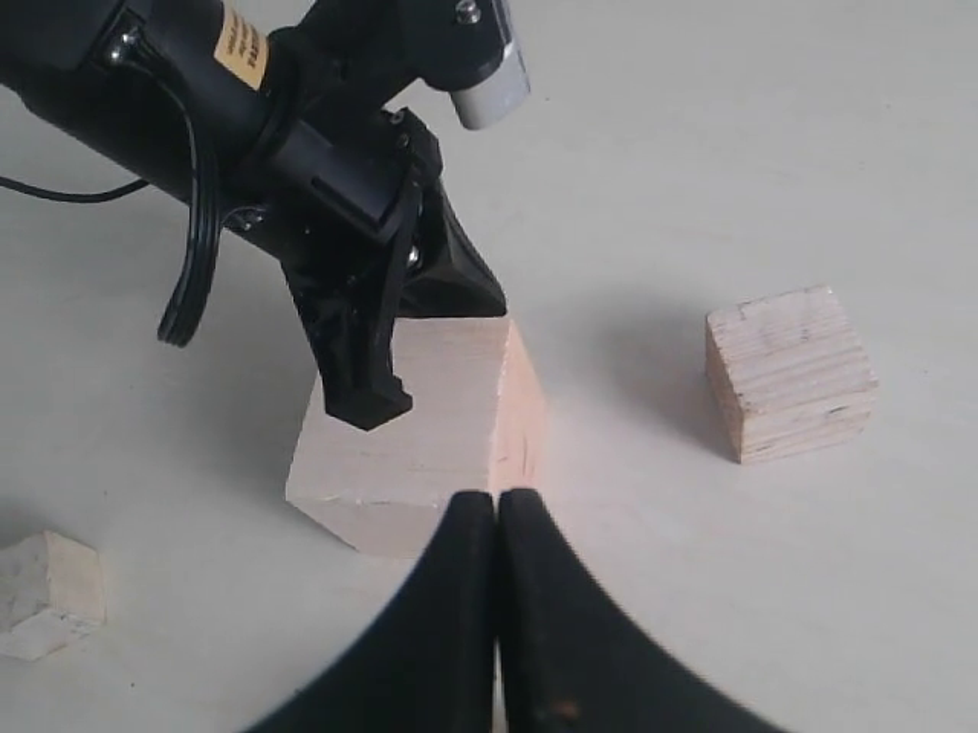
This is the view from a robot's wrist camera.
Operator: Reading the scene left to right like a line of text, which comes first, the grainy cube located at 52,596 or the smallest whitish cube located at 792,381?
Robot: The grainy cube
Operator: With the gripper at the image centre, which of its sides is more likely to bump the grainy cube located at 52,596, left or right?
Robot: Left
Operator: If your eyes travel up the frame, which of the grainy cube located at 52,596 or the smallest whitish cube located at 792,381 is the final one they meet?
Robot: The smallest whitish cube
